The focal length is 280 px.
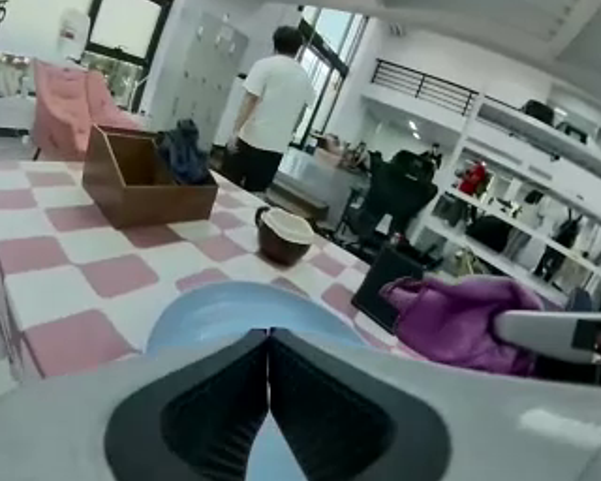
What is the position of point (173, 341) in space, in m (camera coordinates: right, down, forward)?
(-0.111, 0.094, 0.239)

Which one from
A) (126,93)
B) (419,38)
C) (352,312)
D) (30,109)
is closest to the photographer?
(352,312)

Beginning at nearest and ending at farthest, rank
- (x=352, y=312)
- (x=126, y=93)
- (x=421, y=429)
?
(x=421, y=429)
(x=352, y=312)
(x=126, y=93)

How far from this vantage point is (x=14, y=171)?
33.4 cm

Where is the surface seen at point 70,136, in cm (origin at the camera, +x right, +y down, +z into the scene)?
(-144.1, -61.1, 135.8)

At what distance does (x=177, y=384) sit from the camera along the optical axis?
0.065 metres

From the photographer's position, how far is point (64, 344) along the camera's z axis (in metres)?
0.196

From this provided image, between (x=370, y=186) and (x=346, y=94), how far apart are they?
14.932 ft

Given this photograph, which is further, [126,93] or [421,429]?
[126,93]

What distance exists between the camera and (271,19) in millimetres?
3547

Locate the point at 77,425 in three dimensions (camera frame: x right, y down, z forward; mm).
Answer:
(-43, 40, 44)

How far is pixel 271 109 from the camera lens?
1.722 metres

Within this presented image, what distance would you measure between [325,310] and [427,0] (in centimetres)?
370.2

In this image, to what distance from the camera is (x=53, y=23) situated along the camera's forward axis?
157.8 centimetres

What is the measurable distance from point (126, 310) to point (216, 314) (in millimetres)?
95

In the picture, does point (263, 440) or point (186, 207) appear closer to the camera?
point (263, 440)

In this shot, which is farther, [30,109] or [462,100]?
[462,100]

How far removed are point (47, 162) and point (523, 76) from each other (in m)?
6.283

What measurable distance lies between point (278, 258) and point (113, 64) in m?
3.428

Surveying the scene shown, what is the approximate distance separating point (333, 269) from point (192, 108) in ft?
10.463

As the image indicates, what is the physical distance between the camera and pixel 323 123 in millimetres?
6107

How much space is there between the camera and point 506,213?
2199 millimetres

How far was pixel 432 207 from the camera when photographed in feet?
7.907
